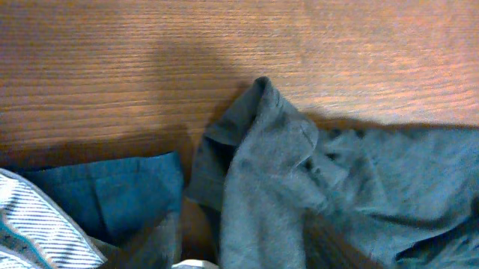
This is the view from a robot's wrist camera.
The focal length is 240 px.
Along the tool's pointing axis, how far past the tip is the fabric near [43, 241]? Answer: Roughly 1.8 centimetres
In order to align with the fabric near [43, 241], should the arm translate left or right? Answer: Left
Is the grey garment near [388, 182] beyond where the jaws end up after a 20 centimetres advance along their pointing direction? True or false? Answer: False
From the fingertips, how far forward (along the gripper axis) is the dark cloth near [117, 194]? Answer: Roughly 6.1 centimetres
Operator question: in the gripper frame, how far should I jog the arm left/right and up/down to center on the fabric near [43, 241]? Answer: Left by 10.3 centimetres, down by 3.4 centimetres
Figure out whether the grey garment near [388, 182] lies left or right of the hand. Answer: Right
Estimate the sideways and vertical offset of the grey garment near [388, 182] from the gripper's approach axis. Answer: Right by 13.4 centimetres, down by 6.2 centimetres
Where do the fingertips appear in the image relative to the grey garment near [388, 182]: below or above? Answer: Below
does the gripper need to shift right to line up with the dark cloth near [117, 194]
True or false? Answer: False
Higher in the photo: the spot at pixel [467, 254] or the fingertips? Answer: The fingertips
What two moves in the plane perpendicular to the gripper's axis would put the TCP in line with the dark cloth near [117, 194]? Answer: Left by 8.4 centimetres, down by 3.8 centimetres
